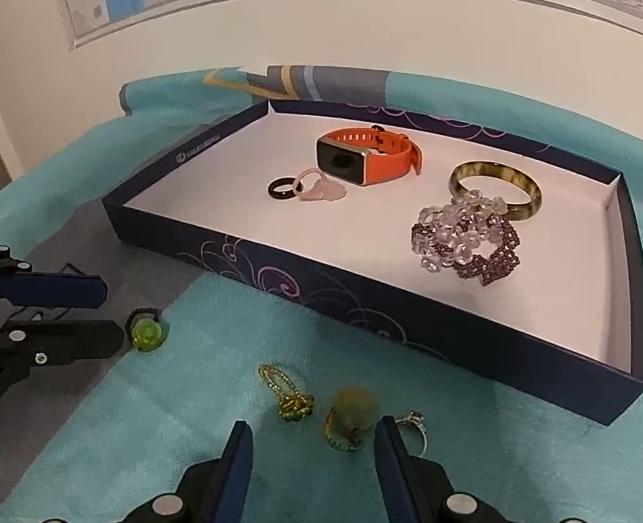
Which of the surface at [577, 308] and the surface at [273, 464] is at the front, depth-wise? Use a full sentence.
From the camera's viewpoint, the closer of the surface at [577, 308] and the surface at [273, 464] is the surface at [273, 464].
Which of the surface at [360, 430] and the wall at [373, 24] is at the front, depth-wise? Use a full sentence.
From the camera's viewpoint, the closer of the surface at [360, 430] and the wall at [373, 24] is the surface at [360, 430].
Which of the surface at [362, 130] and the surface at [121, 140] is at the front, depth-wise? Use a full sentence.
From the camera's viewpoint, the closer of the surface at [362, 130] and the surface at [121, 140] is the surface at [362, 130].
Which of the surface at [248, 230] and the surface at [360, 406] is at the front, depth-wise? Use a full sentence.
From the camera's viewpoint, the closer of the surface at [248, 230] and the surface at [360, 406] is the surface at [360, 406].
